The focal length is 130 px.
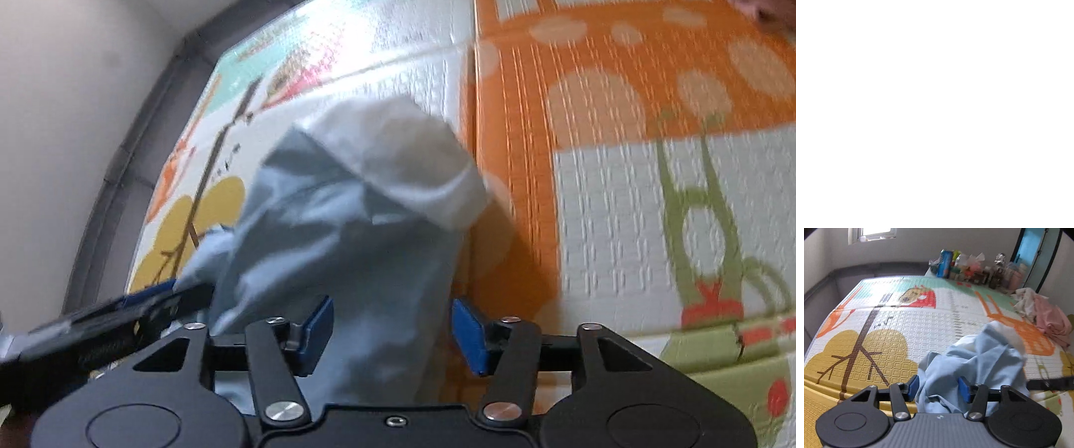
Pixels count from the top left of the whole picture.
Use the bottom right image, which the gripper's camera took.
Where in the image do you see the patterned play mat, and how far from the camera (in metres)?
(871,337), 0.271 metres

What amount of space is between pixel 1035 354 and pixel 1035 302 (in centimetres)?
33.8

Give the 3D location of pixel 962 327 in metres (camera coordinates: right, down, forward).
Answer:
(0.062, -0.052, 0.338)

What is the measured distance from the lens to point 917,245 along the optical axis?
3.018 ft

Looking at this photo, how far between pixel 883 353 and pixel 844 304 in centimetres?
33.5

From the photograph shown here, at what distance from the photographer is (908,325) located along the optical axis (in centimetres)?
31.3

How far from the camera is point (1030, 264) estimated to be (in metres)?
1.239

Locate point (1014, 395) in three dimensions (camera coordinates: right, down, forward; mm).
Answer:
(56, 36, 76)

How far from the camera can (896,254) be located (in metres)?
0.966

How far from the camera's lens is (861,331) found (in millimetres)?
281

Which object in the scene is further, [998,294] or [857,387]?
[998,294]

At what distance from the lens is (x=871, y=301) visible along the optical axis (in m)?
0.385

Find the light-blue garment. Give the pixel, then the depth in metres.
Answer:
(974,363), 0.152 metres

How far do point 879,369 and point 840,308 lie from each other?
343mm

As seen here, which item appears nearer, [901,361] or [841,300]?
[901,361]

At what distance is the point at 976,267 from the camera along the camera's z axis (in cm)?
60.6

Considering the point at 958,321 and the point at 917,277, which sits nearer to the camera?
the point at 958,321

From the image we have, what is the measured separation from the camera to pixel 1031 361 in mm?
304

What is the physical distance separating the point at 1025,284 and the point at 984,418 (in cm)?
215.0
